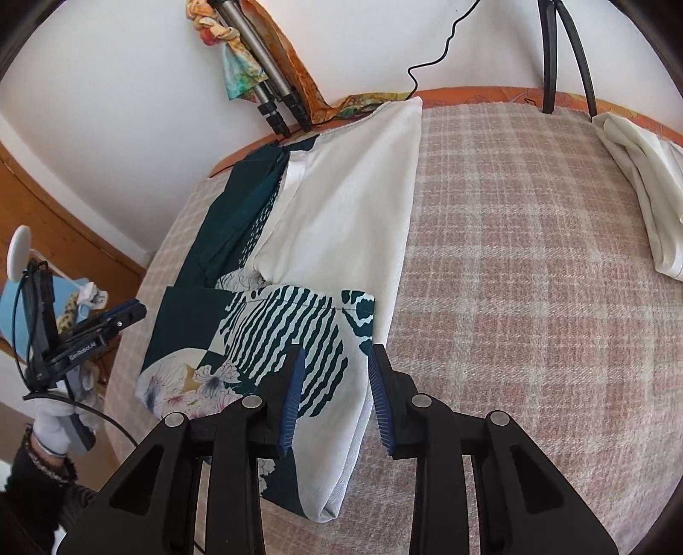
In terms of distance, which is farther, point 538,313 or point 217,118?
point 217,118

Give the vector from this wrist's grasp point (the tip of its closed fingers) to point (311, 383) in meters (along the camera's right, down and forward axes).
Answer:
(-0.017, 0.026, 0.024)

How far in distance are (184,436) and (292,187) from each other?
0.267m

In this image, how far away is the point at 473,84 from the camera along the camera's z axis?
262mm

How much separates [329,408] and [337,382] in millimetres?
17

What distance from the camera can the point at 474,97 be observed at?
24.8 cm

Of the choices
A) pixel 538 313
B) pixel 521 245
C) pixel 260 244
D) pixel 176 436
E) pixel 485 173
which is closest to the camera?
pixel 176 436

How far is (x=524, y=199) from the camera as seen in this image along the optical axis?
150mm

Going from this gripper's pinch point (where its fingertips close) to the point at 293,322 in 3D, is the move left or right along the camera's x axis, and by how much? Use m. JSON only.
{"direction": "left", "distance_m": 0.031}

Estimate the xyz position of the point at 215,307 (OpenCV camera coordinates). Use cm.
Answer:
(-11.9, 2.5, 23.8)

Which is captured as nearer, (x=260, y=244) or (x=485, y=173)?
(x=485, y=173)

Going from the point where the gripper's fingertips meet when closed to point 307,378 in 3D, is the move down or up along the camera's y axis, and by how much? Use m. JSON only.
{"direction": "down", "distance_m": 0.023}

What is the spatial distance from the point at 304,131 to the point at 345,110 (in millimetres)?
77

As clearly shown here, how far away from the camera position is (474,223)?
6.36 inches

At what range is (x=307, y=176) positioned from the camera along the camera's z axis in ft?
0.914

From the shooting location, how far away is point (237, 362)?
19.0 centimetres

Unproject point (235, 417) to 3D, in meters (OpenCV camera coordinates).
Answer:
(-0.030, 0.041, 0.067)

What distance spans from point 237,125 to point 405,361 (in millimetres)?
540

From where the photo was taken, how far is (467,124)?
0.714 ft

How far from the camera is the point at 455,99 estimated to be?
0.259m

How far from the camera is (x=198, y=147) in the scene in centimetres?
52.1

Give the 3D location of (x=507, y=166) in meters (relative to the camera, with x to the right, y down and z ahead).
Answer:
(0.144, -0.097, 0.171)

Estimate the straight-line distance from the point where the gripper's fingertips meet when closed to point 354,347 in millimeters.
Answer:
25

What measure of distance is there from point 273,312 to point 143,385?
208 millimetres

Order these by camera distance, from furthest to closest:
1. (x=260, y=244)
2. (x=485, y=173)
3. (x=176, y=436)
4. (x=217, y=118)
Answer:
(x=217, y=118), (x=260, y=244), (x=485, y=173), (x=176, y=436)

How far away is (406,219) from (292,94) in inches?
11.34

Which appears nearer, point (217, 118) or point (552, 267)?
point (552, 267)
